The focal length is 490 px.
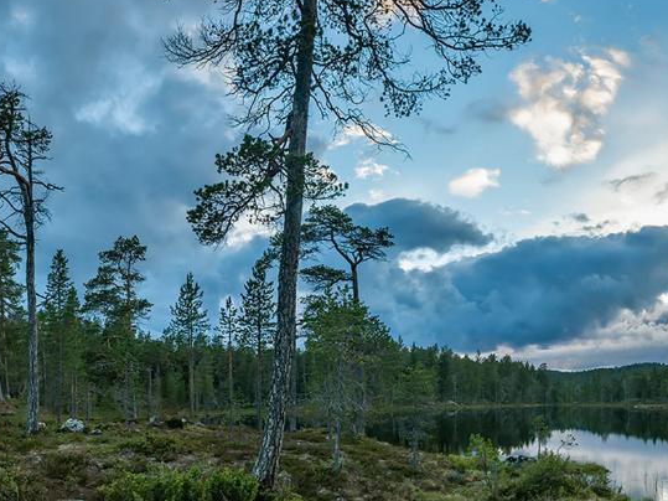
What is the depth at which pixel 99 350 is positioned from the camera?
128ft

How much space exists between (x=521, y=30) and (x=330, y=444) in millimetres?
23767

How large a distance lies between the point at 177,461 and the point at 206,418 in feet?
164

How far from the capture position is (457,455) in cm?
3797

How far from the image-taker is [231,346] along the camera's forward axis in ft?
162

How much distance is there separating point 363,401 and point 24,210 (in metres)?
21.7

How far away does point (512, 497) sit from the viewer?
16.4 metres

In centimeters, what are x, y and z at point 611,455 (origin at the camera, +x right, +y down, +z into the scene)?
(2459, 1824, 4461)

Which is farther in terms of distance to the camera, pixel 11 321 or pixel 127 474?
pixel 11 321

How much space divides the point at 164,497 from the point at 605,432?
76098mm

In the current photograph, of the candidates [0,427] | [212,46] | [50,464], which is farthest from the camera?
[0,427]

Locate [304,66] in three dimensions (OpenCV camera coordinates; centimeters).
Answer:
(-85, -514, 1361)

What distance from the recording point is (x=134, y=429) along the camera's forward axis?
3181 centimetres

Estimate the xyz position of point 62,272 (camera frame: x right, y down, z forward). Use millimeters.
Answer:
(-26613, 2131, 46709)

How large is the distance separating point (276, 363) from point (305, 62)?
324 inches

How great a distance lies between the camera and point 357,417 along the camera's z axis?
35.6 m

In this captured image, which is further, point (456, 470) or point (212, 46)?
point (456, 470)

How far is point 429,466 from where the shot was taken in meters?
28.6

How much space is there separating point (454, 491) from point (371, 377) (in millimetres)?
13199

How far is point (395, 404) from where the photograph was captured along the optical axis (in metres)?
33.7

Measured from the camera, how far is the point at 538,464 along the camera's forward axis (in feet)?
55.1

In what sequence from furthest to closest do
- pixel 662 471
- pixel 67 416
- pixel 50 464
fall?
pixel 67 416, pixel 662 471, pixel 50 464

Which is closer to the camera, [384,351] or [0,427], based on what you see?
[0,427]
